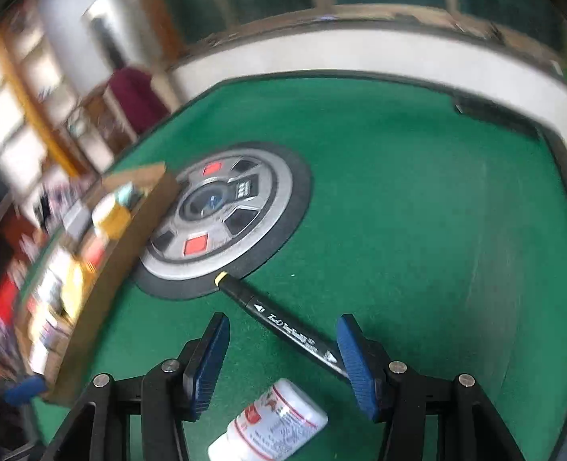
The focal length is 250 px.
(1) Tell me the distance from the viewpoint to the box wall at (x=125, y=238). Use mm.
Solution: around 213mm
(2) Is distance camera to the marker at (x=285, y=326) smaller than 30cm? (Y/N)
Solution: Y
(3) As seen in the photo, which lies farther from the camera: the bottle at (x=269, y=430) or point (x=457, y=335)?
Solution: point (x=457, y=335)
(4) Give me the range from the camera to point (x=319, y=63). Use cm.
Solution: around 102cm
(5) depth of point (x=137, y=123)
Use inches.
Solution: around 37in
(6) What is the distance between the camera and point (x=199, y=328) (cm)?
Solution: around 16cm
